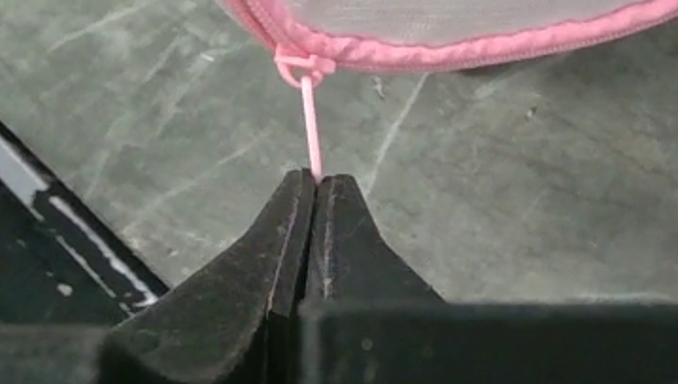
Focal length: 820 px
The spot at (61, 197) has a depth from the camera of 0.278 metres.
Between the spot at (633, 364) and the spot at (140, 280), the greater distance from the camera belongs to the spot at (140, 280).
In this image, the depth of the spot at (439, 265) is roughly 0.233 metres.
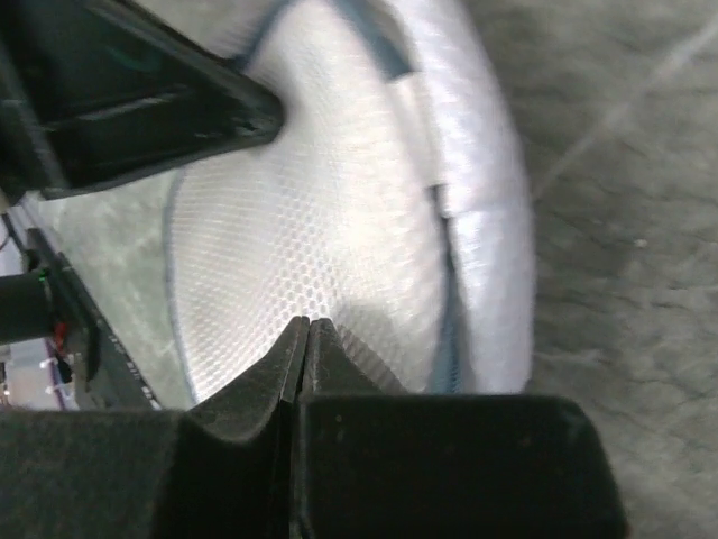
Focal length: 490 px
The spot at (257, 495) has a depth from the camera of 0.053 metres.
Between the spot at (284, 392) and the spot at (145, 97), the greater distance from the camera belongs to the spot at (145, 97).
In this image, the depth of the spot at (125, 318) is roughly 0.344 metres.
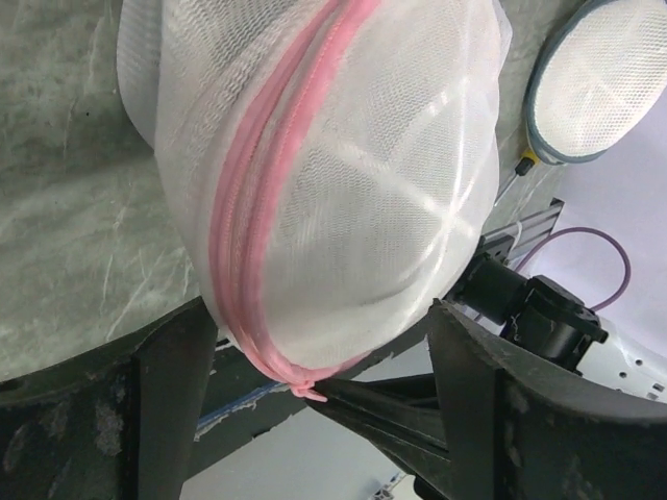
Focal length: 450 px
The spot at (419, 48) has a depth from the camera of 0.117 metres.
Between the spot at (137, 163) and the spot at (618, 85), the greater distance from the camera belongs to the spot at (618, 85).
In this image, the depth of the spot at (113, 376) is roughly 0.082 metres.
